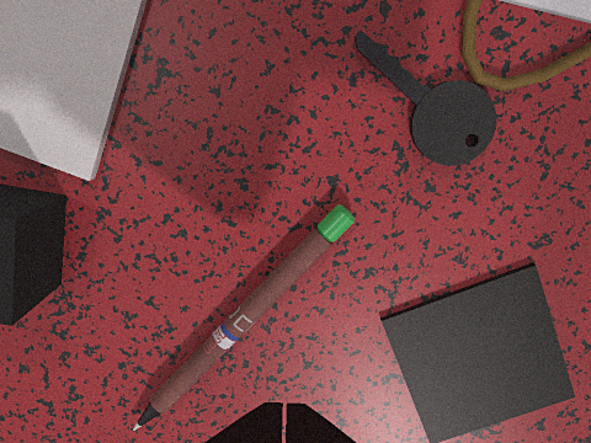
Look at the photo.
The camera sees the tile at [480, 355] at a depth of 16.8 centimeters.
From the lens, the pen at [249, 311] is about 15.7 centimeters away.
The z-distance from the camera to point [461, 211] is 15.7 centimeters.
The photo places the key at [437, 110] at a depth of 14.5 centimeters.
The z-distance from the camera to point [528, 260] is 16.1 centimeters.
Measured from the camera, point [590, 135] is 15.1 centimeters away.
